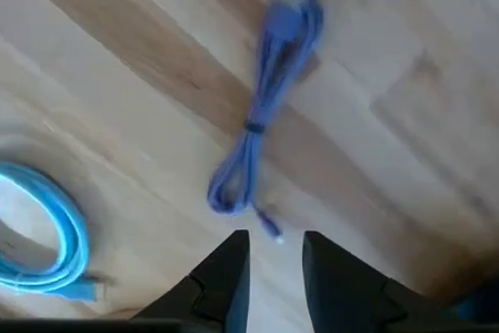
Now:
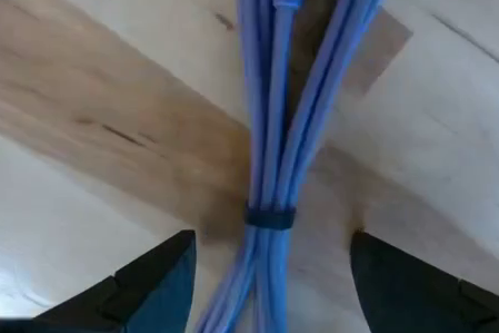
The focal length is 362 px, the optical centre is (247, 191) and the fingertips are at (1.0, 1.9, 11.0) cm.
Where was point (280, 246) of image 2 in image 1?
[260, 143]
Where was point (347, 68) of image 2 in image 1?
[296, 72]
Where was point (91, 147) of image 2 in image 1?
[180, 88]
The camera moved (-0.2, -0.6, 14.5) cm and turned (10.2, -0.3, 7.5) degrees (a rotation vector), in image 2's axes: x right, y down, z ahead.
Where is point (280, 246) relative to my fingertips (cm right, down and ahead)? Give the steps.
Same point in image 1: (260, 143)
Lens distortion: small
Corrected for the turn = (260, 143) rotated by (-10.2, 0.3, -7.5) degrees = (260, 206)
Disparity in y = 206 - 246 = -40 px
Pixels from centre = 206 - 191 = 15 px
Depth = (focal length * move down - pixels from centre * move ahead) / disparity = (362 * (-0.6) - 15 * 14.5) / (-40) = (-217.2 - 217.5) / (-40) = -434.7 / (-40) = 10.9 cm
Right of the camera = (x - centre x) * depth / focal length = (280 - 247) * 10.9 / 362 = 1.0 cm
Down from the camera = (y - centre y) * depth / focal length = (246 - 191) * 10.9 / 362 = 1.7 cm
From the fingertips = (right, down, depth) - fingertips = (1.0, 1.7, 10.9) - (1.0, 1.9, 11.0) = (0.0, -0.2, -0.1) cm
Would the fingertips close on that exact spot? yes
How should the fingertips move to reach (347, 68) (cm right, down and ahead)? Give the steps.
Same point in image 1: (296, 72)
Lens distortion: small
Corrected for the turn = (296, 72) rotated by (-10.2, 0.3, -7.5) degrees = (285, 135)
Disparity in y = 135 - 68 = 67 px
Pixels from centre = 135 - 191 = -56 px
Depth = (focal length * move down - pixels from centre * move ahead) / disparity = (362 * (-0.6) - (-56) * 14.5) / 67 = (-217.2 - (-812)) / 67 = 594.8 / 67 = 8.9 cm
Right of the camera = (x - centre x) * depth / focal length = (347 - 247) * 8.9 / 362 = 2.5 cm
Down from the camera = (y - centre y) * depth / focal length = (68 - 191) * 8.9 / 362 = -3.0 cm
From the fingertips = (right, down, depth) - fingertips = (2.5, -3.0, 8.9) - (1.0, 1.9, 11.0) = (1.5, -4.9, -2.1) cm
Would the fingertips close on that exact spot? no
